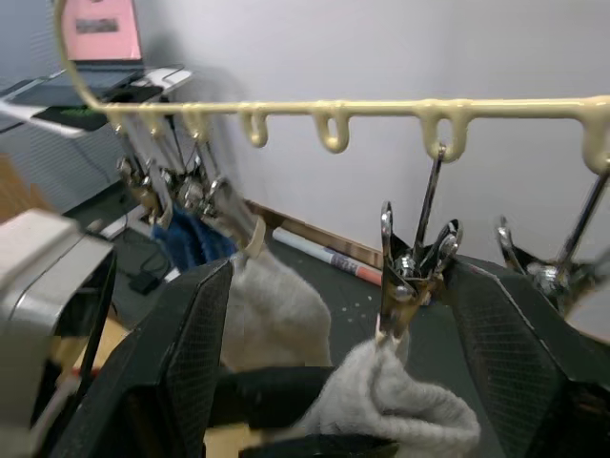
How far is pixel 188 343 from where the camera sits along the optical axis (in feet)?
0.225

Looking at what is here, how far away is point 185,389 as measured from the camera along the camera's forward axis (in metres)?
0.066

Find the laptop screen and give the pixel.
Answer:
(98, 26)

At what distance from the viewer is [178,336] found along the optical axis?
0.216ft

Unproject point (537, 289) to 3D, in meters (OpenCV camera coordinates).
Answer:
(0.046, 0.012, 0.074)

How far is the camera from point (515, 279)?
0.253ft

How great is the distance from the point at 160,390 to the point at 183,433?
0.043 feet

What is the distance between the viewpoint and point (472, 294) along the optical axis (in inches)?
3.44

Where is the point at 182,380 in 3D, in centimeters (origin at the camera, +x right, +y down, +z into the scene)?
(-2.2, 2.7, 6.5)

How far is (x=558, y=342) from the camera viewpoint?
63 mm

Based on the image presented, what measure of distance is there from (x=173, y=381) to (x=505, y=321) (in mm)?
63

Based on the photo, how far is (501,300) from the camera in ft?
0.247

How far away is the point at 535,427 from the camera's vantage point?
0.211 ft

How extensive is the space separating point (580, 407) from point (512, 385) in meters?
0.012

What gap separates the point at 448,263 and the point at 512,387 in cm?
4.1
